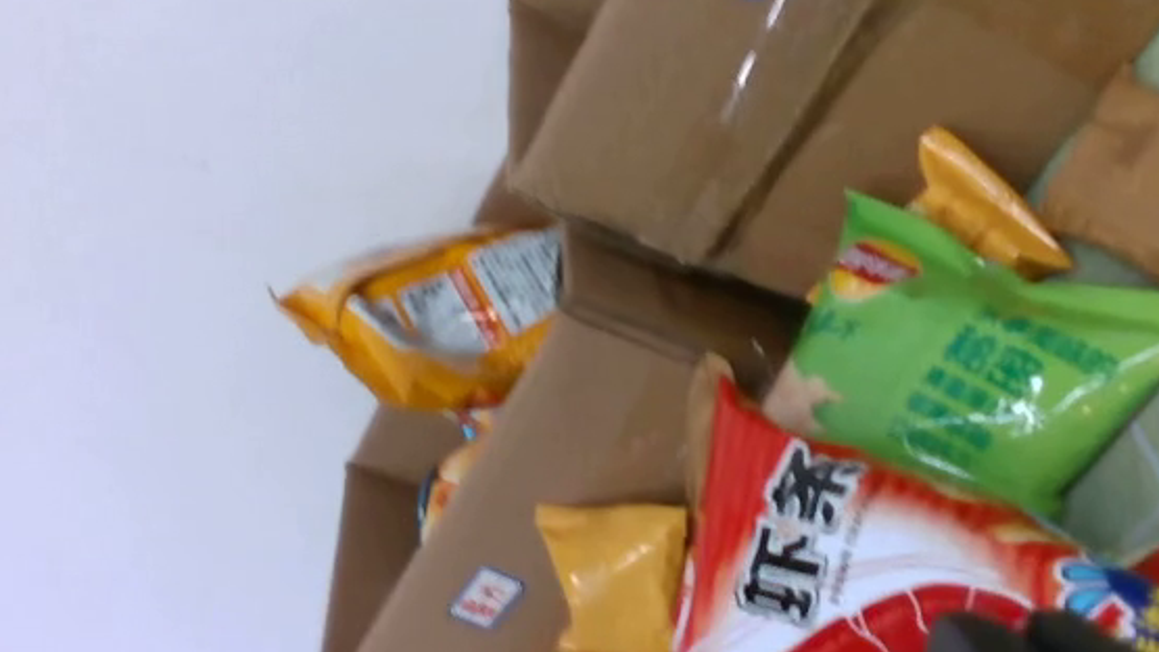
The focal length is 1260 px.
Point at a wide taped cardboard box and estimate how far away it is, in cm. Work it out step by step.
Location: (821, 1)
Endpoints: (575, 64), (1118, 64)
Size in pixels = 1118 - 575 = 543 px
Actual size: about 20.3 cm
Depth = focal length * actual size / size in pixels = 1260 * 20.3 / 543 = 47.1 cm
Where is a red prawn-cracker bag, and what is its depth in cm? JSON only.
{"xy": [832, 556], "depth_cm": 36.9}
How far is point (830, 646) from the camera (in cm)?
35.8
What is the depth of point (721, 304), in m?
0.546
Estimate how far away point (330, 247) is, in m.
0.726
